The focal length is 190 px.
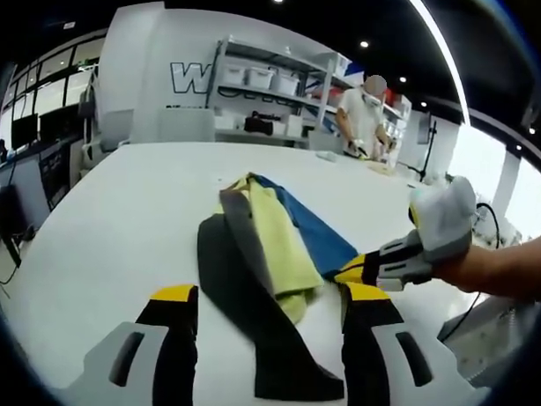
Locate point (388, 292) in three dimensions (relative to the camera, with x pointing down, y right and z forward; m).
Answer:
(0.143, 0.186, 0.229)

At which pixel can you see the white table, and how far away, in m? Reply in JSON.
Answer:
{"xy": [118, 212], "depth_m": 0.286}

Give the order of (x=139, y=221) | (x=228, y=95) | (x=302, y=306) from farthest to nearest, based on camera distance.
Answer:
(x=228, y=95) > (x=139, y=221) > (x=302, y=306)

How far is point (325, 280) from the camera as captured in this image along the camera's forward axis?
0.814 ft

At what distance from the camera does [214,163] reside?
64.8cm

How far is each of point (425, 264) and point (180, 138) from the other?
1400 millimetres

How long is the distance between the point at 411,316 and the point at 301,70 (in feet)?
10.504

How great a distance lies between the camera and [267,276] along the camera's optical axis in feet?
0.683

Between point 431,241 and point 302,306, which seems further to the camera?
point 302,306

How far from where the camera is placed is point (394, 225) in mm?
448

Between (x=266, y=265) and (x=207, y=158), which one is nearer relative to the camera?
(x=266, y=265)

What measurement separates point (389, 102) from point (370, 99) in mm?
3754

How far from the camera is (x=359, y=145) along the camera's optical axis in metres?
1.359

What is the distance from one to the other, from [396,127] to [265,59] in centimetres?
363.2

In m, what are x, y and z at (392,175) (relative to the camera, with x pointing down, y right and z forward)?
(-0.212, 0.942, 1.216)

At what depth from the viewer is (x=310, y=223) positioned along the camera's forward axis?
383mm

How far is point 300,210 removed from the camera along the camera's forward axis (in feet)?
1.383

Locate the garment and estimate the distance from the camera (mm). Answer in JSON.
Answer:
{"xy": [268, 256], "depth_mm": 239}

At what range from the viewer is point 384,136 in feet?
4.570
